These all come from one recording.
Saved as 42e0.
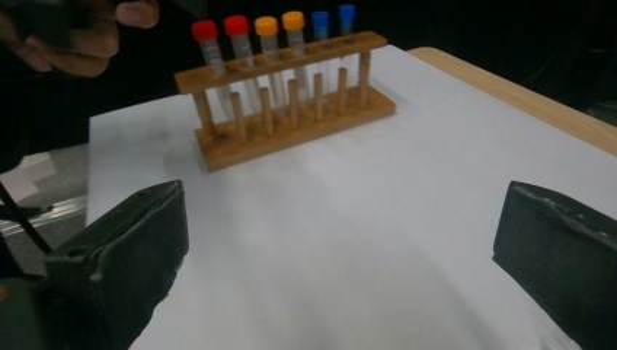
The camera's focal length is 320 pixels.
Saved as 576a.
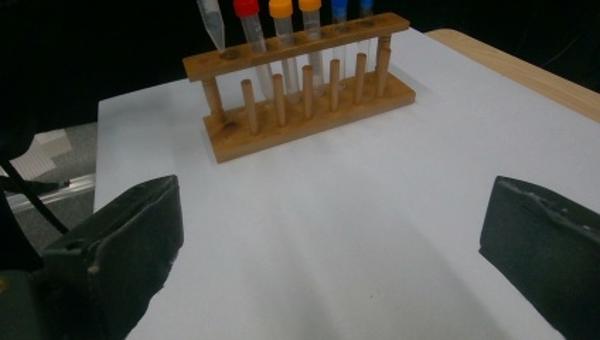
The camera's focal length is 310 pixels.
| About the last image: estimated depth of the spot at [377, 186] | 27.9 centimeters |
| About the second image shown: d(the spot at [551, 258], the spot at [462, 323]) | 15.8 centimeters |
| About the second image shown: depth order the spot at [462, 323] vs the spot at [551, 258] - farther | the spot at [462, 323] |
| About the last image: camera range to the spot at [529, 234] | 6.9 centimeters |
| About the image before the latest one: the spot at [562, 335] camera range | 20.0 centimeters |
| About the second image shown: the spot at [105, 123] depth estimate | 37.9 centimeters |
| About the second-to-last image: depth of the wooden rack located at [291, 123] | 35.8 centimeters |
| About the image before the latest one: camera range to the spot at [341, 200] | 29.7 centimeters |
